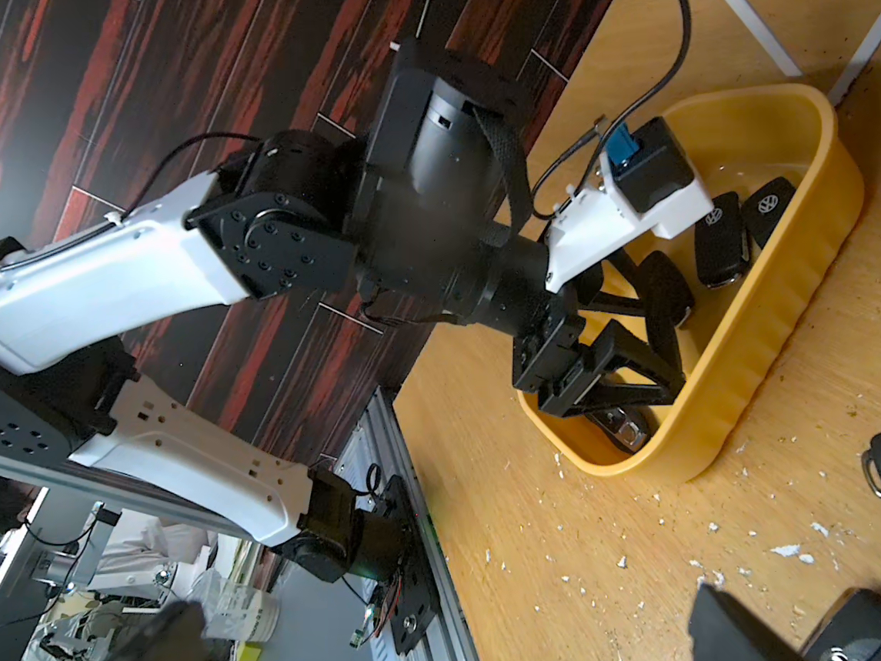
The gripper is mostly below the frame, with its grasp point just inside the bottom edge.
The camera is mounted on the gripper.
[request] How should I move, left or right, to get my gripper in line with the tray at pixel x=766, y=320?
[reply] right
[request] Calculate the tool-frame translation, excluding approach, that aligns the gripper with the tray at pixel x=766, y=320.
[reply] 18.2 cm to the right, 3.6 cm down
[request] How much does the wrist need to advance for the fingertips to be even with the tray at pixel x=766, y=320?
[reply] 19.8 cm
